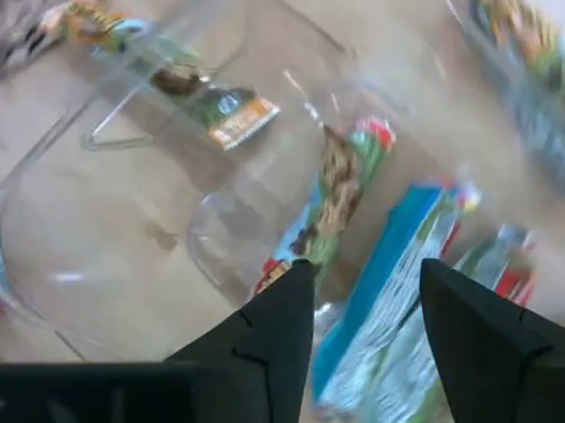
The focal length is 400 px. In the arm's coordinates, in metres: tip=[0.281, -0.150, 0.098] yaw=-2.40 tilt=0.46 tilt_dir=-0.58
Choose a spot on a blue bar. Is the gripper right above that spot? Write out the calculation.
Blue bar: pixel (379, 283)
Going straight down, the gripper lands at: (381, 265)
Error right in the image: about -0.002 m
Error up in the image: about -0.008 m
Image right, in the arm's axes = (cos(yaw), sin(yaw)) = (cos(-2.40), sin(-2.40)) = (-0.737, -0.675)
Image up, in the arm's axes = (-sin(yaw), cos(yaw)) = (0.675, -0.737)
Move = error right * image right + error up * image up = -0.002 * (-0.737, -0.675) + (-0.008) * (0.675, -0.737) = (-0.004, 0.007) m
Goal = tip + move = (0.281, -0.150) + (-0.004, 0.007) = (0.277, -0.143) m
Distance to move = sqrt((-0.004)^2 + 0.007^2) = 0.008 m
Lined up (within 0.02 m)? 0.008 < 0.02, so yes
